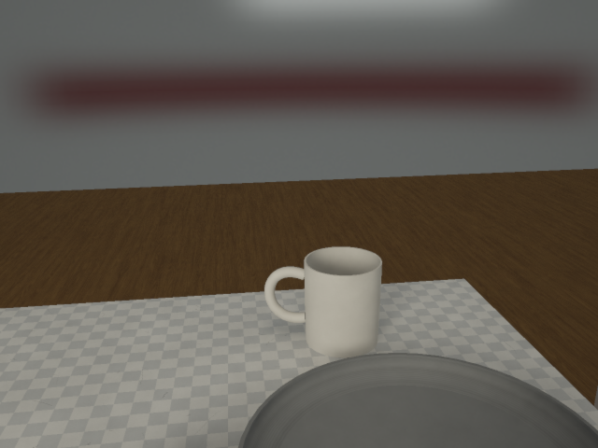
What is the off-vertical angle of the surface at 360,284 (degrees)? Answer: 0 deg.
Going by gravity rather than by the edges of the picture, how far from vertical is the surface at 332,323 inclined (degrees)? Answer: 1 deg.
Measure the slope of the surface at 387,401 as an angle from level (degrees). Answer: 0 deg.
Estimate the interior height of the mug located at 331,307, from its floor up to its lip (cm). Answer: 8 cm.
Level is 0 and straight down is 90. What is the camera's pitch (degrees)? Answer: 18 deg.
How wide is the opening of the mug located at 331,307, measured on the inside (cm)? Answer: 7 cm.
